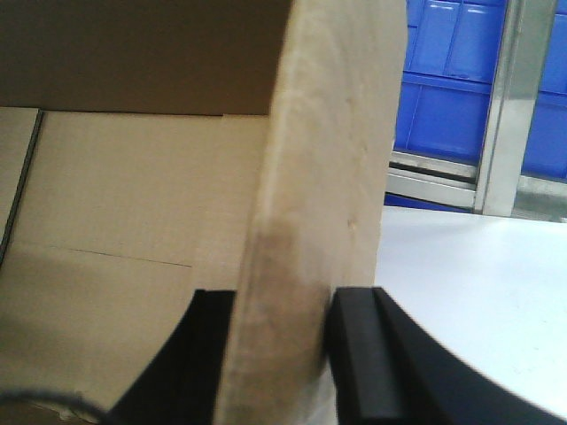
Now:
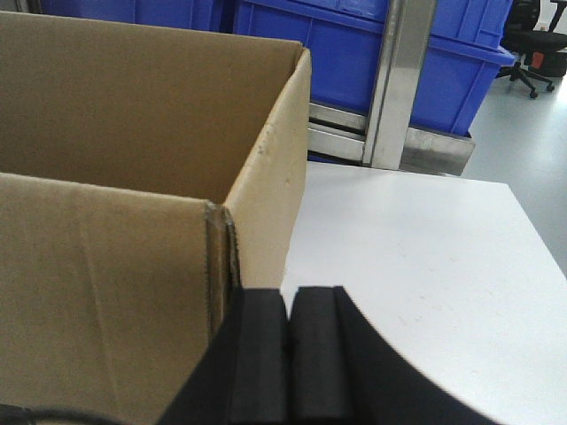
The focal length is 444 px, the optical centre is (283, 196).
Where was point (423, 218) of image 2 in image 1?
[537, 268]
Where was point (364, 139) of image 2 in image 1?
[475, 186]
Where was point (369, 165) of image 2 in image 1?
[481, 211]
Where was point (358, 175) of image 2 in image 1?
[470, 223]
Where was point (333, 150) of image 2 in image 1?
[444, 199]
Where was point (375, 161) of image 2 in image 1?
[486, 208]
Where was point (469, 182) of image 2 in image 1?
out of view
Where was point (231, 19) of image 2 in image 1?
hidden
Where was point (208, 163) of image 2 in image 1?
hidden
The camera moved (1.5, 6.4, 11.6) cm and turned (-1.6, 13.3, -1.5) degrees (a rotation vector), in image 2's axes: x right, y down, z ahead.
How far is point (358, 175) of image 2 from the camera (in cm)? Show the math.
Match in image 1: (470, 223)
Lens distortion: small
Corrected for the turn = (470, 223) rotated by (1.6, -13.3, 1.5) degrees = (357, 212)
Disparity in y = 212 − 175 = 37 px
Pixels from centre = 212 − 196 = 16 px
Depth = (focal length × move down − pixels from centre × move ahead) / disparity = (444 × 6.4 − 16 × 11.6) / 37 = (2841.6 − 185.6) / 37 = 2656 / 37 = 71.8 cm
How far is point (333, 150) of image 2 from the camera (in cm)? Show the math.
Match in image 1: (444, 199)
Lens distortion: small
Corrected for the turn = (444, 199) rotated by (1.6, -13.3, 1.5) degrees = (335, 189)
Disparity in y = 189 − 150 = 39 px
Pixels from centre = 189 − 196 = -7 px
Depth = (focal length × move down − pixels from centre × move ahead) / disparity = (444 × 6.4 − (-7) × 11.6) / 39 = (2841.6 − (-81.2)) / 39 = 2922.8 / 39 = 74.9 cm
